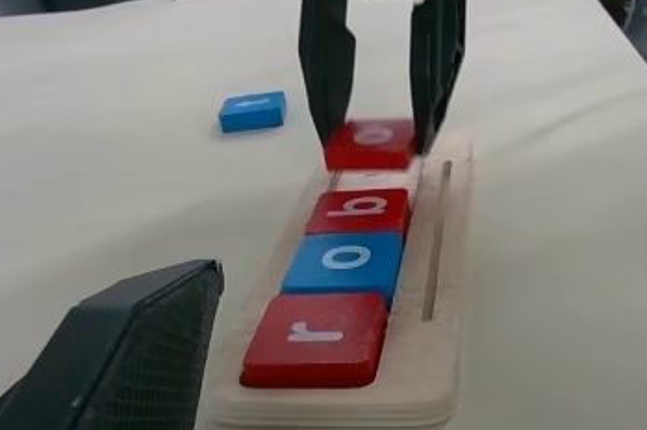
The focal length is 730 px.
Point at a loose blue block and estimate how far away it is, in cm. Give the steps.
Pixel: (254, 112)
Edge pixels: (220, 116), (285, 109)
Apparent size = √((285 - 220)² + (116 - 109)²) = 65 px
Physical size ≈ 3.3 cm
Distance = focal length × physical size / apparent size = 730 × 3.3 / 65 = 37.1 cm
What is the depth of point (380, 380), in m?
0.169
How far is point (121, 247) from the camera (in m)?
0.256
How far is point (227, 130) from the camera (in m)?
0.362
